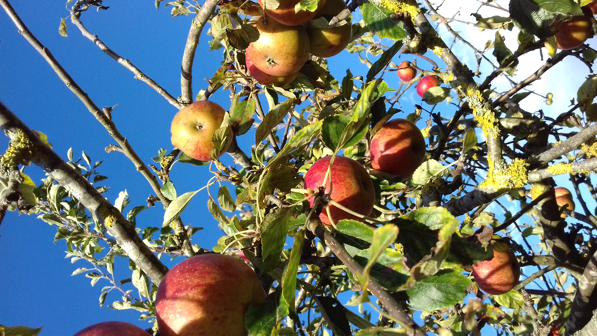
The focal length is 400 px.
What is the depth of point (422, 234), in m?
0.372
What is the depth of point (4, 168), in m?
0.403
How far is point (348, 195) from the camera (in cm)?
43.0
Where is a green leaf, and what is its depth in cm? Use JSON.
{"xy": [292, 272], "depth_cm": 32.2}
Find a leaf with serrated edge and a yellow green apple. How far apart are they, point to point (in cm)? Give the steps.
Leaf with serrated edge: pixel (439, 290), depth ≈ 34.1 cm
Yellow green apple: pixel (197, 129), depth ≈ 51.7 cm
Gap across the image ≈ 29.4 cm
Depth gap = 51.7 − 34.1 = 17.6 cm
Total distance = √(gap across the image² + depth gap²) = √(29.4² + 17.6²) = 34.3 cm
